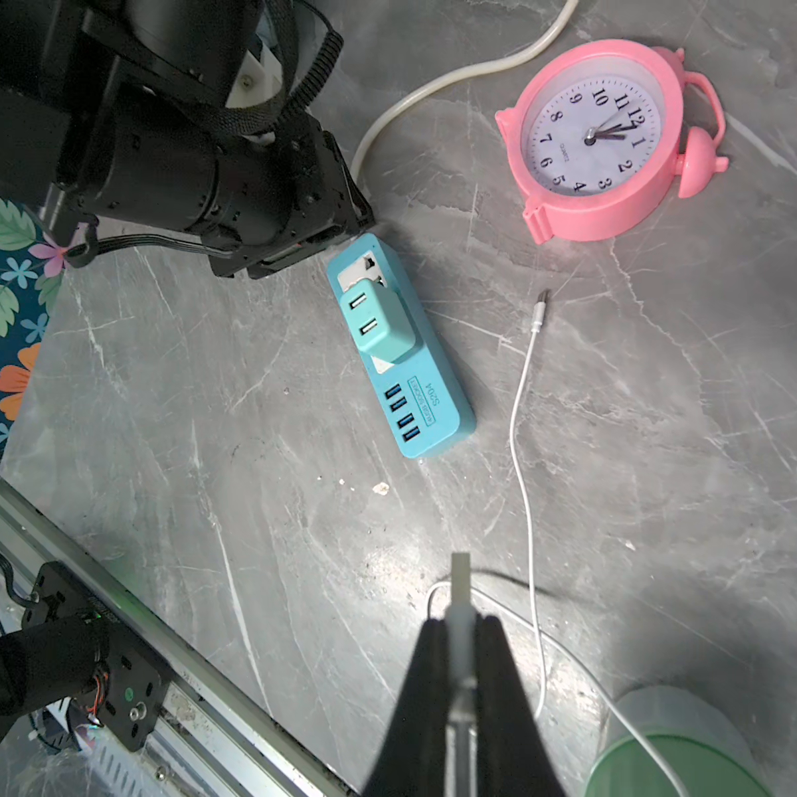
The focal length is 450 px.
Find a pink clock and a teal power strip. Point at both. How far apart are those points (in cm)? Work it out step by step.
Pink clock: pixel (590, 128), depth ≈ 27.5 cm
Teal power strip: pixel (422, 400), depth ≈ 30.3 cm
Offset across the image ≈ 18.8 cm
Depth offset = 30.3 - 27.5 = 2.8 cm
Distance = √(offset across the image² + depth offset²) = √(18.8² + 2.8²) = 19.0 cm
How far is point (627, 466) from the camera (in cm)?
27.9
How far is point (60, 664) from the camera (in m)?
0.382
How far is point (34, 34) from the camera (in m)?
0.153
